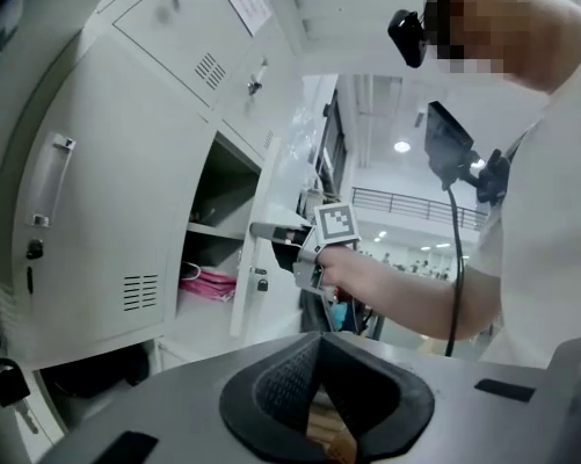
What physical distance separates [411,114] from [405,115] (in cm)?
15.4

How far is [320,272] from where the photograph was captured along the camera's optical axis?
0.987 ft

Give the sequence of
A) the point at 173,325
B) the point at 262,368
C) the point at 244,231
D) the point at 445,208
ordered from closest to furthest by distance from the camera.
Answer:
the point at 262,368 < the point at 173,325 < the point at 244,231 < the point at 445,208

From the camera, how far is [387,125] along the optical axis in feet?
13.48

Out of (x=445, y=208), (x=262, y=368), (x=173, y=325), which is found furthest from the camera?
(x=445, y=208)

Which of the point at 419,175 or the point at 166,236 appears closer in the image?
the point at 166,236

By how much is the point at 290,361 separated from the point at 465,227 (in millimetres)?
7189

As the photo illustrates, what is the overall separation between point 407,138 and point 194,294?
6042mm

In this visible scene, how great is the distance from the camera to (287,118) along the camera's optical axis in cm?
61.6

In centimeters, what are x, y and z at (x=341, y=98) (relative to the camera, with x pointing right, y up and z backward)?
(108.7, 317.7, -351.8)

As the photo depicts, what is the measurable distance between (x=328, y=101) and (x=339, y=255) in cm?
277.5

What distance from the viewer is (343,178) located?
5.41 m

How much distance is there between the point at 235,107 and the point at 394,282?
52.2 centimetres

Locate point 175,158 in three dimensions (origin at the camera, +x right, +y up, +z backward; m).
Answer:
(-0.214, 0.137, -0.295)

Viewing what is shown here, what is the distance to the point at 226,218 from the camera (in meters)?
0.68

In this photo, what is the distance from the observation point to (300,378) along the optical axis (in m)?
0.08

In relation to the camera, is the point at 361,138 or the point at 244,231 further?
the point at 361,138

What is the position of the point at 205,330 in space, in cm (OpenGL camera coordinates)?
(-23.3, -25.5, -41.5)

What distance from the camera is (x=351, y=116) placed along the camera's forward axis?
3.96m

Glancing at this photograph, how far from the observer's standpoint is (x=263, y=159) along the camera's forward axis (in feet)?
1.80

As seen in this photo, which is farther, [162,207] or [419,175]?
[419,175]

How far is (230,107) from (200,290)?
50.9 centimetres

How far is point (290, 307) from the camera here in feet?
2.88
